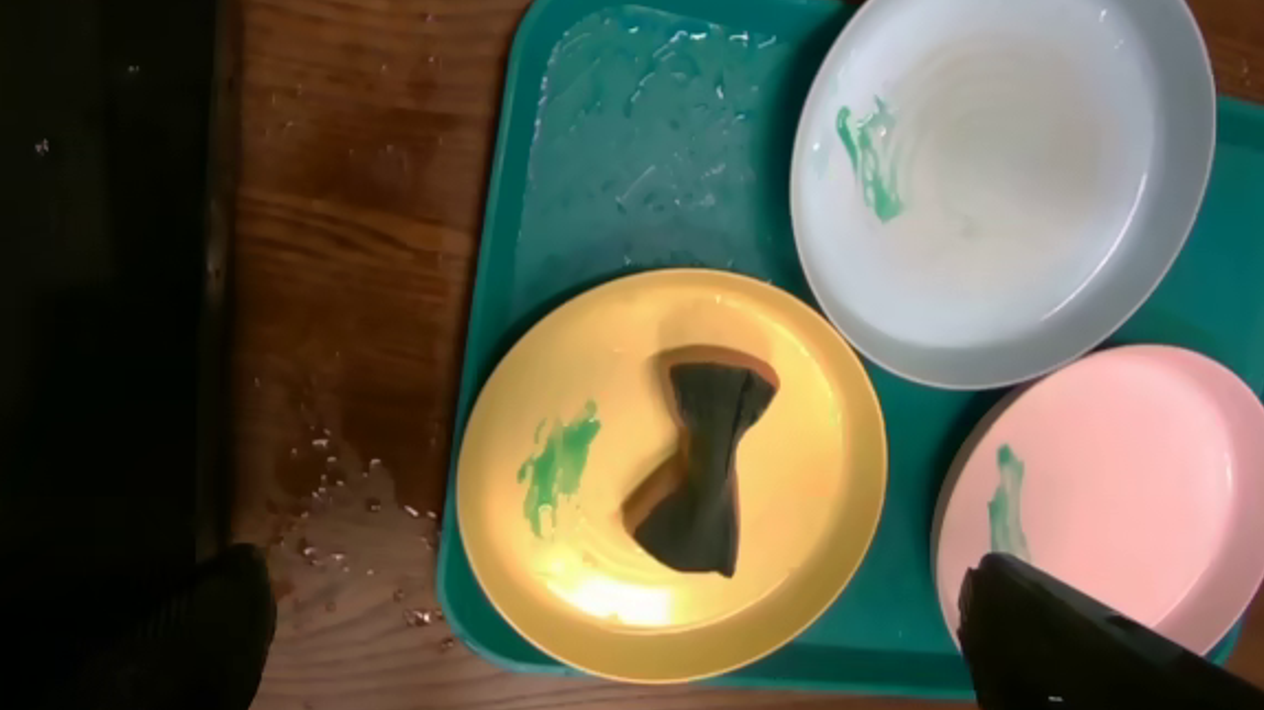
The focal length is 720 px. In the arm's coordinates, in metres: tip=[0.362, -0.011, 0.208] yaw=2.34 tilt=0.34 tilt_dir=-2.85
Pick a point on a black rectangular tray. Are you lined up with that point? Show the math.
Black rectangular tray: at (58, 264)
Going straight down, the gripper lands at: (539, 338)
Gap right in the picture ~ -0.183 m
Gap up in the picture ~ 0.028 m
Picture right, in the arm's axes = (cos(yaw), sin(yaw)) = (cos(2.34), sin(2.34)) = (-0.696, 0.718)
Picture up, in the arm's axes = (-sin(yaw), cos(yaw)) = (-0.718, -0.696)
Move = gap right * picture right + gap up * picture up = -0.183 * (-0.696, 0.718) + 0.028 * (-0.718, -0.696) = (0.107, -0.151) m
Target = tip + move = (0.362, -0.011) + (0.107, -0.151) = (0.469, -0.162) m
Length of the move = sqrt(0.107**2 + (-0.151)**2) = 0.185 m
Lined up (within 0.02 m)? 0.185 >= 0.02, so no
